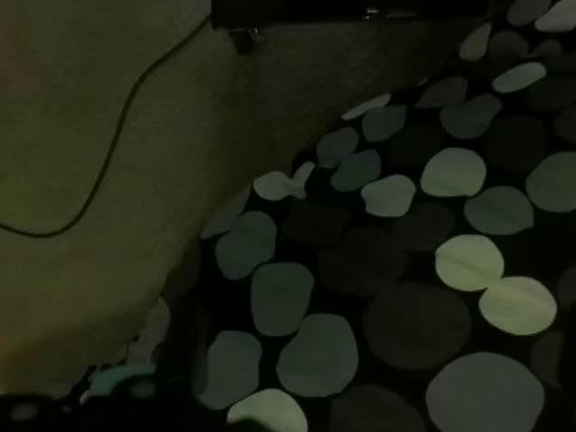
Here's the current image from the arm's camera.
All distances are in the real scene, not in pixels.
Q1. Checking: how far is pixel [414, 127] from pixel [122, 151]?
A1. Around 822 mm

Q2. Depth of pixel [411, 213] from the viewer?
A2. Around 599 mm

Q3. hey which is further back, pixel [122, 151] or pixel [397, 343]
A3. Pixel [122, 151]

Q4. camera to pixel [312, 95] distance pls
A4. Around 1288 mm

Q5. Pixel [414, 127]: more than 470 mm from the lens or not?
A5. Yep

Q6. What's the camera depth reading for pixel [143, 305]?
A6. Around 1354 mm

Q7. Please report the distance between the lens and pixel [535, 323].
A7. Around 520 mm

